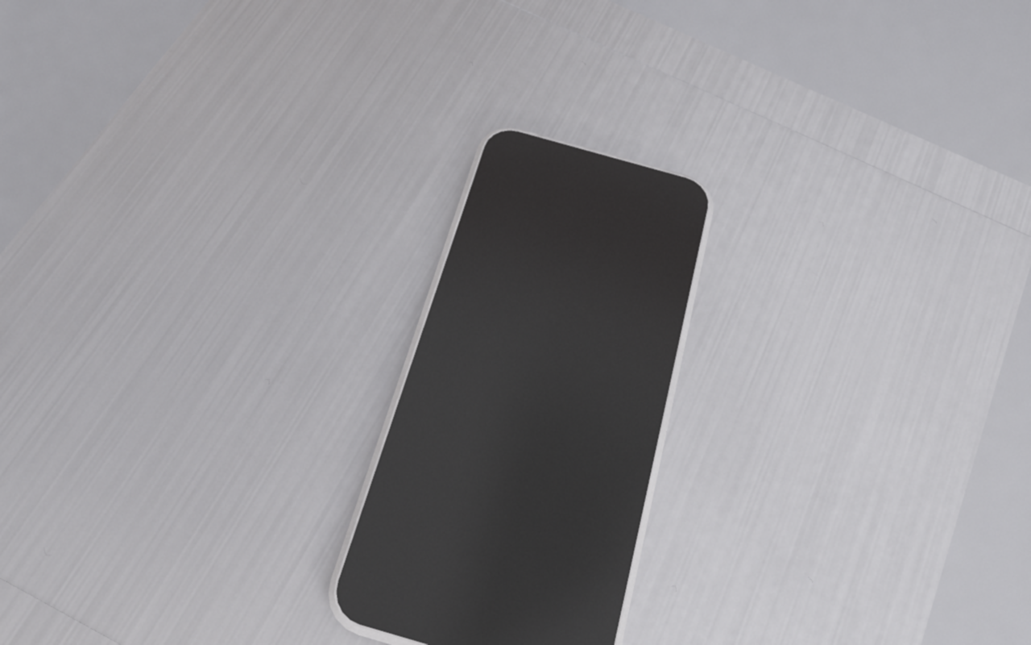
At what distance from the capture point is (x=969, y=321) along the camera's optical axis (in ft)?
0.901

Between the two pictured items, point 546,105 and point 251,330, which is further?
point 546,105

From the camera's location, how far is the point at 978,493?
59.4 cm

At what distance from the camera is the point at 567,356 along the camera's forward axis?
0.824ft

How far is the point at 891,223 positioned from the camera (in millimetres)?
285

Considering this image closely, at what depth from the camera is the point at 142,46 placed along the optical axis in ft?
2.206

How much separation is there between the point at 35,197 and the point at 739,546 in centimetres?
55.6

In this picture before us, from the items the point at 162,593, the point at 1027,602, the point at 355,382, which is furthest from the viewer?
the point at 1027,602

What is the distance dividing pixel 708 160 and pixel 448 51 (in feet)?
0.297

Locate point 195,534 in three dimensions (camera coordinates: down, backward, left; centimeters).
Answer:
(5.4, -23.4, 8.1)

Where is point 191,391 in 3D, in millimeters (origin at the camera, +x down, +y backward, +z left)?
(19, -248, 87)

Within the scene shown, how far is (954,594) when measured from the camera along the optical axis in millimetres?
568

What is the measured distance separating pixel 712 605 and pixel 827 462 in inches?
2.06

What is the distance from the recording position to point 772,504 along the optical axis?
24.9 cm

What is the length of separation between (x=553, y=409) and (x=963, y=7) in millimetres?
678

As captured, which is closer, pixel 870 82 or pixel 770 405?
pixel 770 405

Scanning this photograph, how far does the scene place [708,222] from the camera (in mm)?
272
